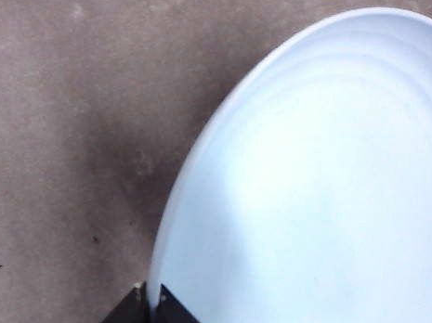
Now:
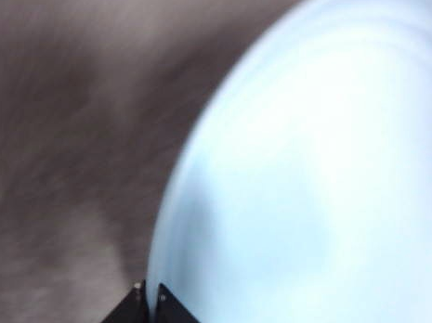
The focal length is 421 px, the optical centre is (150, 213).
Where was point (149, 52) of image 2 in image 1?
hidden
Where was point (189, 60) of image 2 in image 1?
hidden
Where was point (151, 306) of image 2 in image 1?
on the gripper
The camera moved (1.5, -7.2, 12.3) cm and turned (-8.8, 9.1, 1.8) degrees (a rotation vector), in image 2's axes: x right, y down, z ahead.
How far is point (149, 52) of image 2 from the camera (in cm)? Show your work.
Same point in image 1: hidden, so can't triangulate
Estimated depth: about 20.4 cm
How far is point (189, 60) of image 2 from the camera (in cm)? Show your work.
Same point in image 1: hidden, so can't triangulate
Estimated depth: about 20.5 cm
